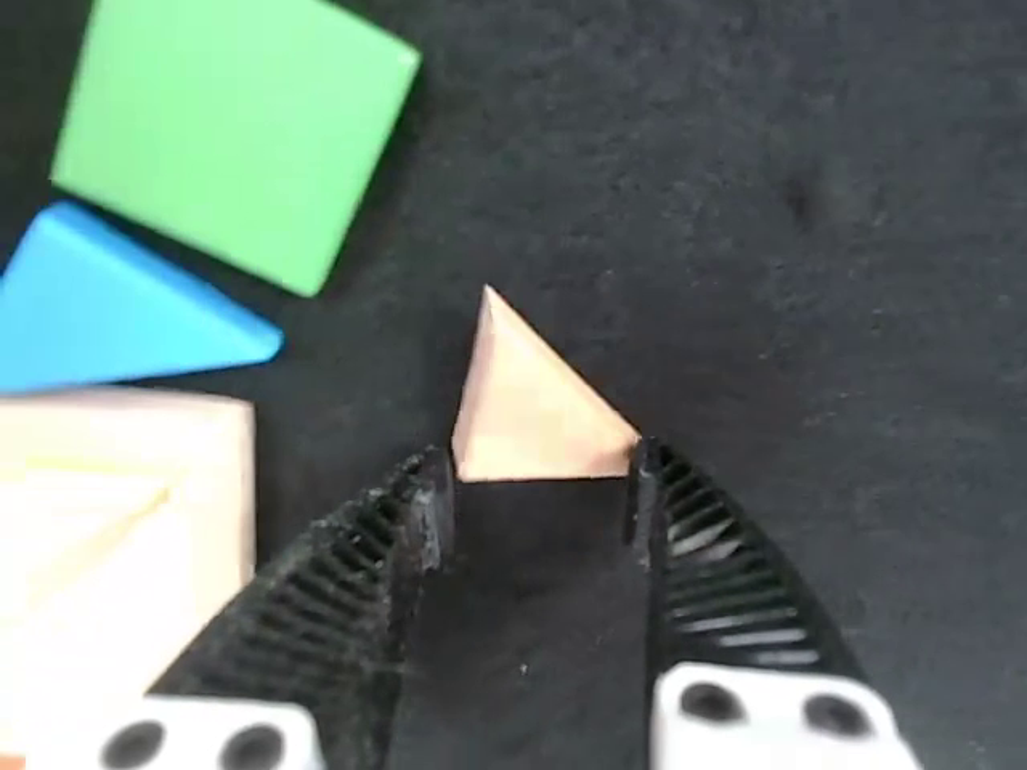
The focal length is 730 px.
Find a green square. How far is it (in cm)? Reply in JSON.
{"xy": [233, 138], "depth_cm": 9.7}
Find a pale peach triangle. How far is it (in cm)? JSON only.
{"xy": [530, 411], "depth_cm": 12.2}
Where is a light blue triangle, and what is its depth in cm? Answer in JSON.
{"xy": [121, 307], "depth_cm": 10.8}
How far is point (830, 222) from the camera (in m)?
0.122
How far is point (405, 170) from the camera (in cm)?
11.3
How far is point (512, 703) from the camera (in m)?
0.164
